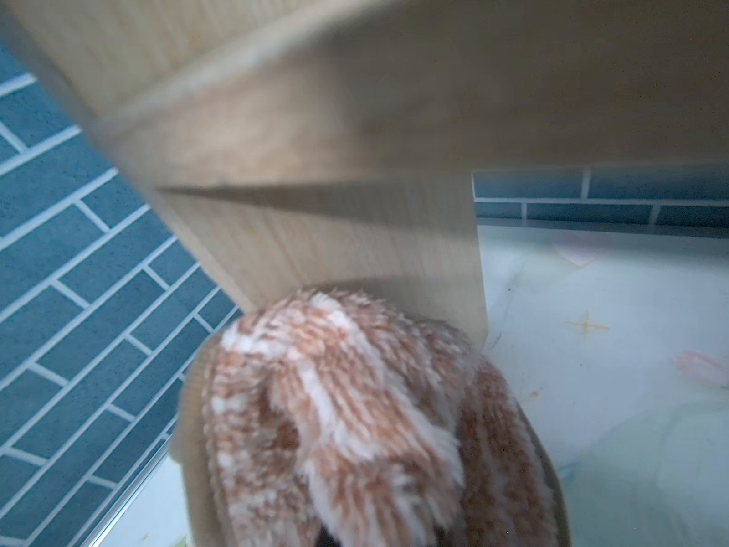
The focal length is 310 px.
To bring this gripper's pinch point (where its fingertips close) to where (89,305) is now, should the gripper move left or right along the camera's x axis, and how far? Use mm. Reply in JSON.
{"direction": "left", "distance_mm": 272}

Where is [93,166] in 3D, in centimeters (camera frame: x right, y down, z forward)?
(-25.3, -9.3, 28.4)

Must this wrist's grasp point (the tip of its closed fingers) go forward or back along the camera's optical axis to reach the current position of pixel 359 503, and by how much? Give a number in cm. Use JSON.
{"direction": "back", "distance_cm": 4.4}

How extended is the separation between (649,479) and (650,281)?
0.527 feet

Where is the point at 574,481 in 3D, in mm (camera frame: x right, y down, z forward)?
(137, 127, 199)

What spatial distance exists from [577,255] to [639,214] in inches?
3.12

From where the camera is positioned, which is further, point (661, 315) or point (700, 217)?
point (700, 217)

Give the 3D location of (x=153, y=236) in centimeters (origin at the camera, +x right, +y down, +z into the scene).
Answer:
(-22.9, -3.7, 33.0)

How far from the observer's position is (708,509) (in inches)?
6.80

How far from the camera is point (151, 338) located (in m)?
0.347

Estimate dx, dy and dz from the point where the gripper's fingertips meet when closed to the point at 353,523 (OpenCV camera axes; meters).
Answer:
(-0.001, -0.015, -0.045)

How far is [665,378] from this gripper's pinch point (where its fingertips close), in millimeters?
253

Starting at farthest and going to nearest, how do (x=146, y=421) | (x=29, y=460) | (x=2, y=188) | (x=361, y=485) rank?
1. (x=146, y=421)
2. (x=29, y=460)
3. (x=2, y=188)
4. (x=361, y=485)

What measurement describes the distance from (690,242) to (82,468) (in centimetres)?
64.3

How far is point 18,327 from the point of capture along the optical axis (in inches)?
10.38

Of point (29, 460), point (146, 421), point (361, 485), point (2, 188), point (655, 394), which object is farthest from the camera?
point (146, 421)

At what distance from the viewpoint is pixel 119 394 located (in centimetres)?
33.3

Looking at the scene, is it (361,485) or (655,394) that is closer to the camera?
(361,485)

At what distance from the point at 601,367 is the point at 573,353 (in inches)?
0.77

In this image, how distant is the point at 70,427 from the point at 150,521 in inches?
4.76

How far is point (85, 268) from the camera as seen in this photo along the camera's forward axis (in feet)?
0.957

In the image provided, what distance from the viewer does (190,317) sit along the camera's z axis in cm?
37.7

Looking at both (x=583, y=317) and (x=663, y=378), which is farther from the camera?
(x=583, y=317)

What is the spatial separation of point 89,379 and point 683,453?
1.631 feet

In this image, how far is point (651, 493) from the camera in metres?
0.184

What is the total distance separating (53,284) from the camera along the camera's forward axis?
276 mm

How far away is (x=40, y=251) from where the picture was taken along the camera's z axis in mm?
266
